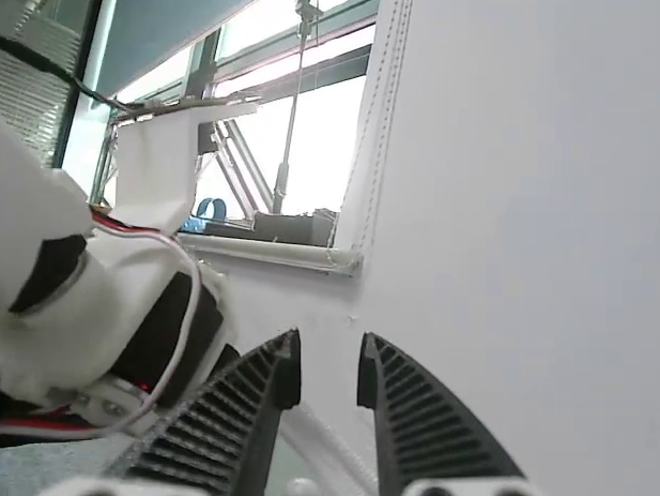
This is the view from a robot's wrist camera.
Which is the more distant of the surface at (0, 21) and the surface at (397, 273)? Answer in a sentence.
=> The surface at (0, 21) is further away.
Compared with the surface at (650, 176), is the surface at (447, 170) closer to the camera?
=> no
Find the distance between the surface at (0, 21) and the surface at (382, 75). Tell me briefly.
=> Close to 214.2 cm.
